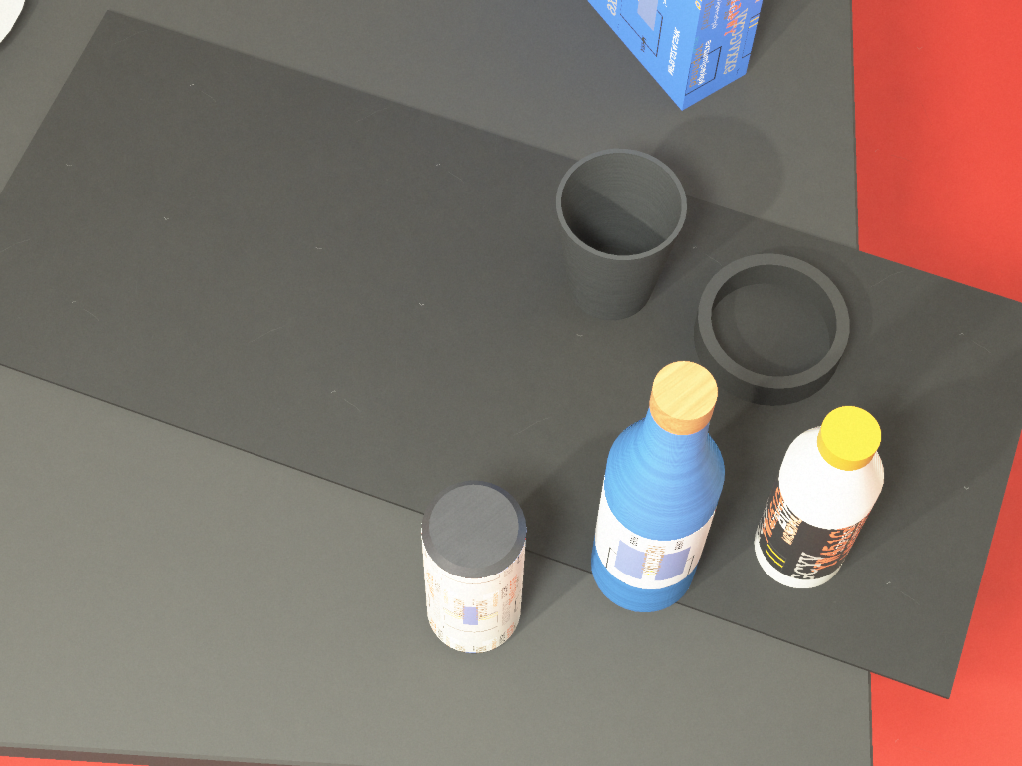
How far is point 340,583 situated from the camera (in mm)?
1029

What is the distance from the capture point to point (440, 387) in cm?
108.2

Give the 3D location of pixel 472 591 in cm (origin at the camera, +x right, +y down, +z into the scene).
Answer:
(-2.0, 10.6, 91.4)

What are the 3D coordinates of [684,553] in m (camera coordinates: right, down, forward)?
(0.091, 0.089, 0.944)

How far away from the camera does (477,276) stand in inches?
43.92

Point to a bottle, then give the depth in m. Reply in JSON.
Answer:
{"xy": [659, 494], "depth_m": 0.883}

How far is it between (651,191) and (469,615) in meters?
0.28

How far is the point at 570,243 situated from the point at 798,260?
158mm

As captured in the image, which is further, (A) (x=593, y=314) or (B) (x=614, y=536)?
(A) (x=593, y=314)

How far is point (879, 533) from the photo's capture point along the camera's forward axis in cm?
104.6

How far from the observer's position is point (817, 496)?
0.92m

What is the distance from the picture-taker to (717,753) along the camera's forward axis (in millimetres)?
991

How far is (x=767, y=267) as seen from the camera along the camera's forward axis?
1098 mm

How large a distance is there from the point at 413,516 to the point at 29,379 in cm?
24.9

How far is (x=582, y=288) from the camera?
3.521 feet

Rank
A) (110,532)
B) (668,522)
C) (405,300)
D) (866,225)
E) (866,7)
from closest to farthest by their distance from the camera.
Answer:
(668,522) → (110,532) → (405,300) → (866,225) → (866,7)

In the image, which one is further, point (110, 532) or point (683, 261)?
point (683, 261)

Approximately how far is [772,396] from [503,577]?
0.24 m
